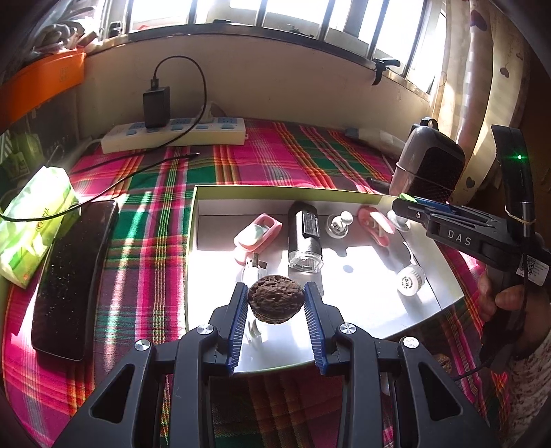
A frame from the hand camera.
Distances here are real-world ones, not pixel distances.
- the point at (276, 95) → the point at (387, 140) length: 10.5 inches.
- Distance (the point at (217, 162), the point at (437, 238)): 10.3 inches.
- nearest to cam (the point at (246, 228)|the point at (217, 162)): The point at (246, 228).
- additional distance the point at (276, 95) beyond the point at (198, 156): 4.7 inches.
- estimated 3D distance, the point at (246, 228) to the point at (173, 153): 8.2 inches.
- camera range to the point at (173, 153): 10.8 inches.
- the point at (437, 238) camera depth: 4.9 inches.
